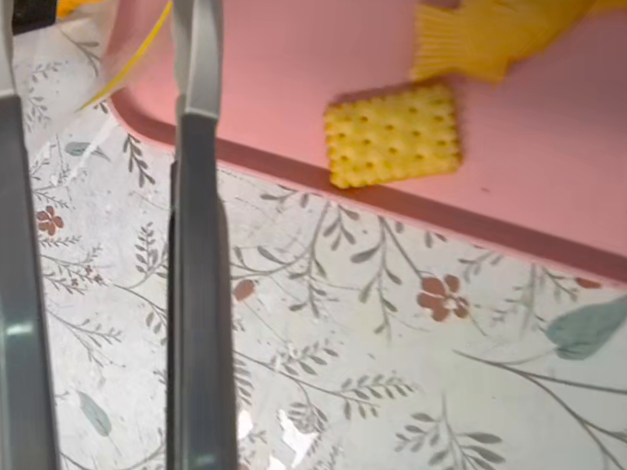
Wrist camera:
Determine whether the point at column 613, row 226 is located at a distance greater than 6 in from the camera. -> Yes.
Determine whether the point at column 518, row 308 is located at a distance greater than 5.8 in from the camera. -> Yes.
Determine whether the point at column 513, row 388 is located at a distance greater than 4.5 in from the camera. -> Yes.
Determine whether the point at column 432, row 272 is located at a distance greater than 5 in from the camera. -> Yes.
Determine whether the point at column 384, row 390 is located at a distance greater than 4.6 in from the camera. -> Yes.
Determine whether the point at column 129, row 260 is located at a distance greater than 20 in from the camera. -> No.
